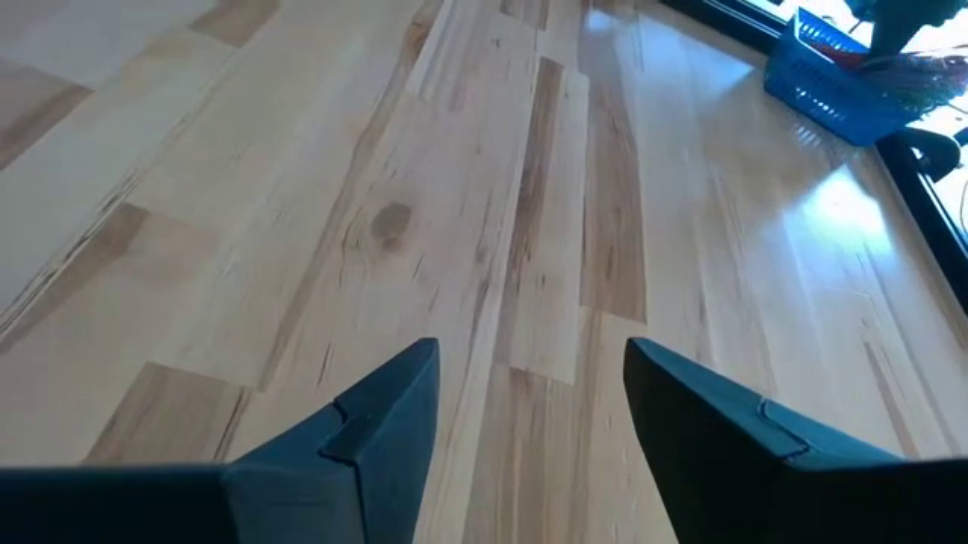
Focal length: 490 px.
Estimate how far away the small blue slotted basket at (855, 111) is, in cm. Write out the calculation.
Real size ≈ 15.7 cm
Opposite edges: (776, 44), (905, 125)
Apparent size = √((905 − 776)² + (125 − 44)²) = 152 px
Distance = focal length × real size ÷ apparent size = 490 × 15.7 ÷ 152 = 50.6 cm
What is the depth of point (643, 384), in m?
0.096
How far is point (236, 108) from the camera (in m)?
0.263
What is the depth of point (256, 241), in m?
0.224
